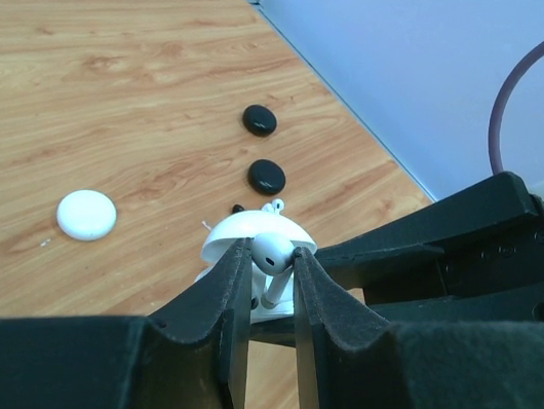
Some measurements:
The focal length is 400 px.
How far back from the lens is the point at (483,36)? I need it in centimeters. 60.7 centimeters
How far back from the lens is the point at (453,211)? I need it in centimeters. 17.0 centimeters
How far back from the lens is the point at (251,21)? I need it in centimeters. 73.0 centimeters
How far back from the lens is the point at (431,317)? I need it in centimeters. 15.5 centimeters
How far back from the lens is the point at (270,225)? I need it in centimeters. 15.2 centimeters
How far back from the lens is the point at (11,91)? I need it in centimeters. 41.4 centimeters
